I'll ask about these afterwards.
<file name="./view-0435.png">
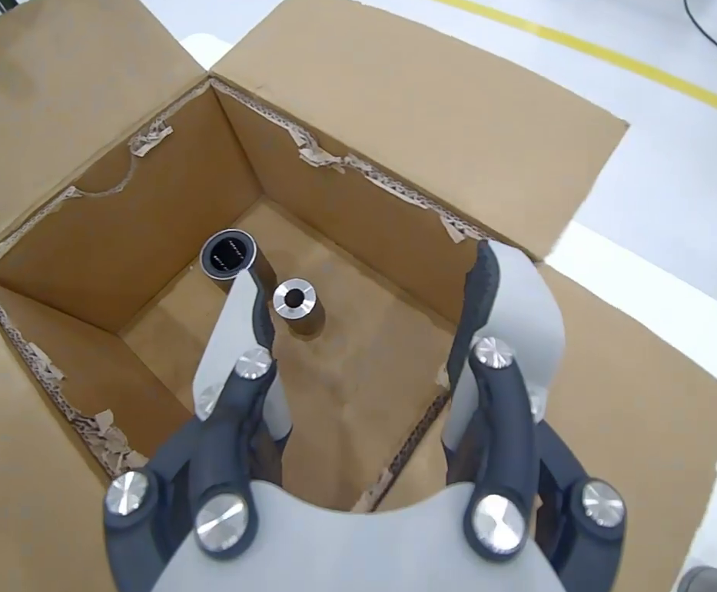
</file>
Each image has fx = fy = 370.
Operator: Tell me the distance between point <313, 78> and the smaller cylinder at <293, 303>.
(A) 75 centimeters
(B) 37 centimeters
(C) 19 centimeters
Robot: (C)
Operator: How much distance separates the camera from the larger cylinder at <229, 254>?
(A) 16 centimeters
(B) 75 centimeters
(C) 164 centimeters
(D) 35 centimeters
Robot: (D)
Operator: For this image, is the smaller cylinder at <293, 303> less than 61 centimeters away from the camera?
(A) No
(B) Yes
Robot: (B)
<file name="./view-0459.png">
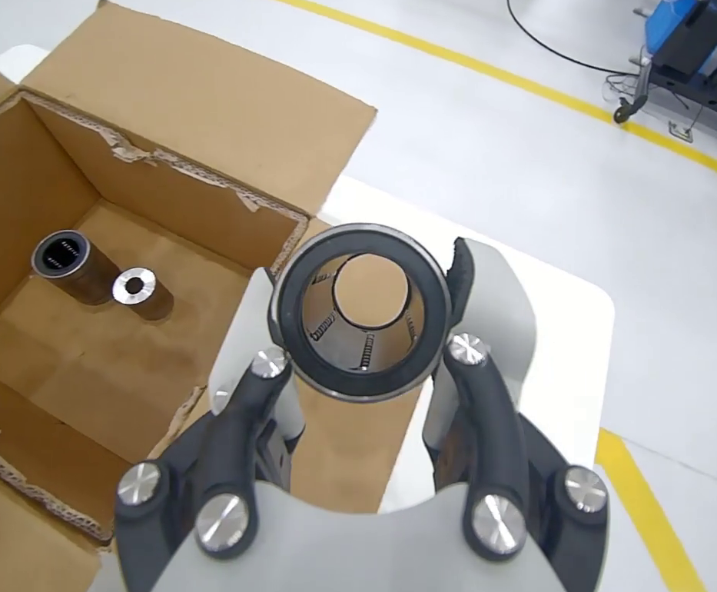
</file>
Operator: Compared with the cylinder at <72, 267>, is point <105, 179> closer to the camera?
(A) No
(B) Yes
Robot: (A)
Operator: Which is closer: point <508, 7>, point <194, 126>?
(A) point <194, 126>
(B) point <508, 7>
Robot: (A)
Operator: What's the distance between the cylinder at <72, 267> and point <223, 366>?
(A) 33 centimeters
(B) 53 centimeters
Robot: (A)
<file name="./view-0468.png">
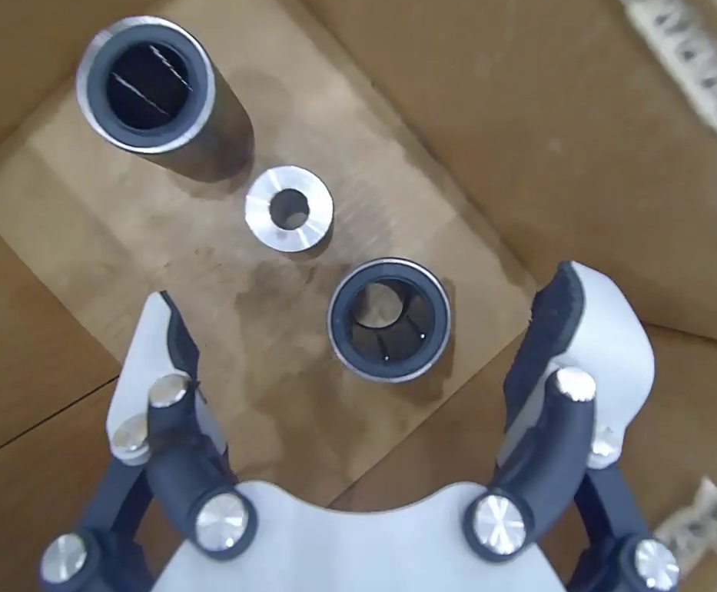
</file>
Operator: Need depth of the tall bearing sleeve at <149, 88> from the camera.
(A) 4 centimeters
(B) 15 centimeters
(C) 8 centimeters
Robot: (B)
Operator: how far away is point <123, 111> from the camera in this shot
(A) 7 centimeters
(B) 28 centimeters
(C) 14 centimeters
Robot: (C)
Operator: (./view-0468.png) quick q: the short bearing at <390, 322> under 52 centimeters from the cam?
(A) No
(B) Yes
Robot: (B)
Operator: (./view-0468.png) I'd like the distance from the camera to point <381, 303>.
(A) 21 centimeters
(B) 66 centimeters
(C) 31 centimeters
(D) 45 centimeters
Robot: (A)
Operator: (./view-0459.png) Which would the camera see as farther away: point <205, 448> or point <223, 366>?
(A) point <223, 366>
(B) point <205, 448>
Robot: (A)
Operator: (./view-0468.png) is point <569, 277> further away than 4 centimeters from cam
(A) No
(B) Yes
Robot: (B)
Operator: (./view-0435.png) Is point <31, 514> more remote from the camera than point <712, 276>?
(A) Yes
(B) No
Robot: (B)
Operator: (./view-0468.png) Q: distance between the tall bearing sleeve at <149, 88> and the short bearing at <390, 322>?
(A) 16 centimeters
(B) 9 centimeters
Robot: (A)
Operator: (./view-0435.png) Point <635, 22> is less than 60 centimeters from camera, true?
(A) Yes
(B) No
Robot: (B)
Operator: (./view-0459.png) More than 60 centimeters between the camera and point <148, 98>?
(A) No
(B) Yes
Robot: (A)
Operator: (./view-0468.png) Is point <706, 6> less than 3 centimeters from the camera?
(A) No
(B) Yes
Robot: (A)
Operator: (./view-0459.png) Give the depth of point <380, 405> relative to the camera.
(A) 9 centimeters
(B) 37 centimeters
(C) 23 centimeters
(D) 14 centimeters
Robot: (C)
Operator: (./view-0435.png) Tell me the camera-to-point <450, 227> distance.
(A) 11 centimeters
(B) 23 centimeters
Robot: (B)
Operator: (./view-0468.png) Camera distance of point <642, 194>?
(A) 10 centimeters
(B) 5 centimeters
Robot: (A)
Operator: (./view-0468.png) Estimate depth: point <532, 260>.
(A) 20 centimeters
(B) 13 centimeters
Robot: (A)
